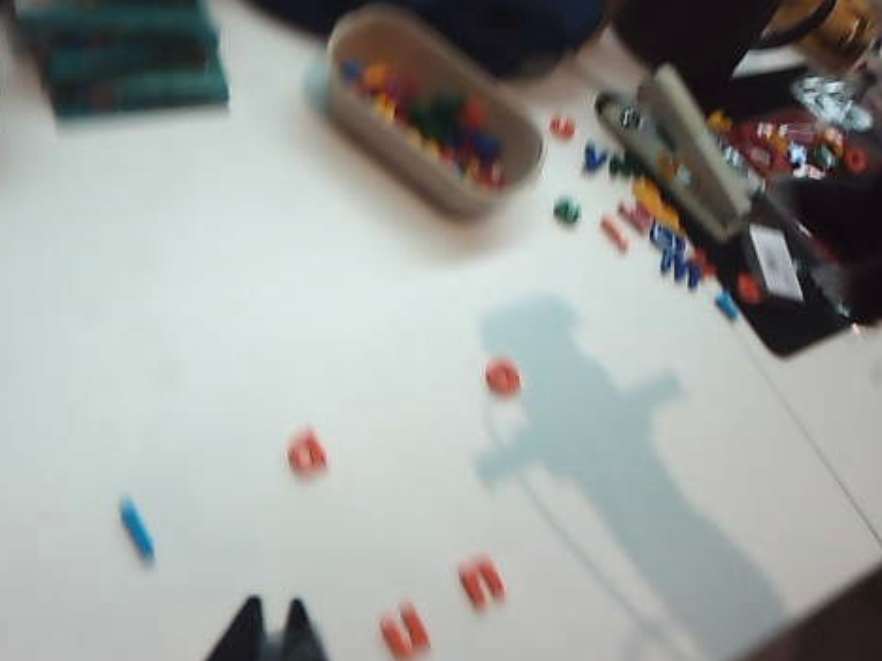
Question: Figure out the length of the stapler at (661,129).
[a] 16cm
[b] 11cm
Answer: a

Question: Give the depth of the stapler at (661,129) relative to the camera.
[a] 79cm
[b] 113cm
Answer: a

